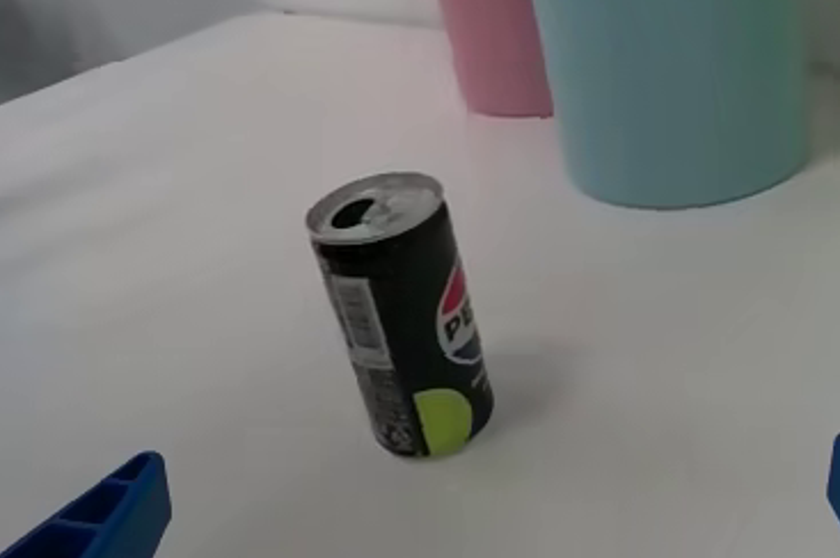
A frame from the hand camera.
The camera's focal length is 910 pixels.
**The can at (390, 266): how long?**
0.11 metres.

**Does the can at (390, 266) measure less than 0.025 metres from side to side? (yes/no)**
No.

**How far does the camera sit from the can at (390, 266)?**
0.32 metres.

